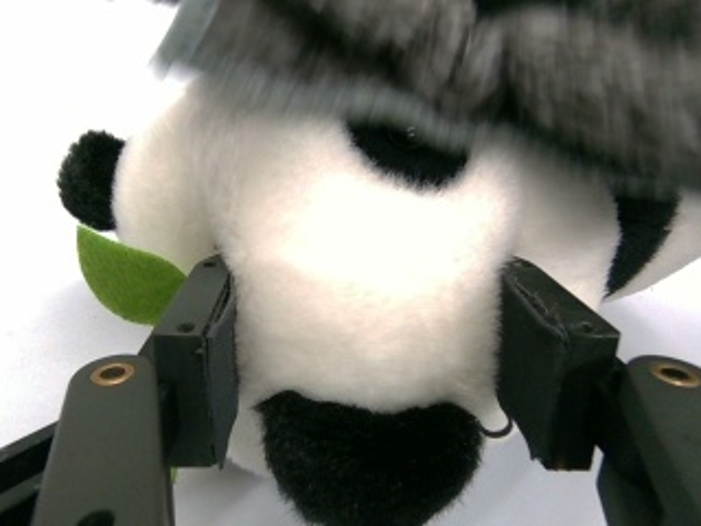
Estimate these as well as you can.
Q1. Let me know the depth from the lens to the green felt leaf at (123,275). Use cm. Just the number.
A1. 9.8

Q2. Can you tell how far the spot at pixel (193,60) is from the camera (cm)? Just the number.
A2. 8.2

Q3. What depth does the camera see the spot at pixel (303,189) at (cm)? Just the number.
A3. 7.9

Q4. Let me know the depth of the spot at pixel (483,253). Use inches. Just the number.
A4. 3.2

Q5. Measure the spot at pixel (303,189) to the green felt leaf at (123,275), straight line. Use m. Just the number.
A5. 0.047

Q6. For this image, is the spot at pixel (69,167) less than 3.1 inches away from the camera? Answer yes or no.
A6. no

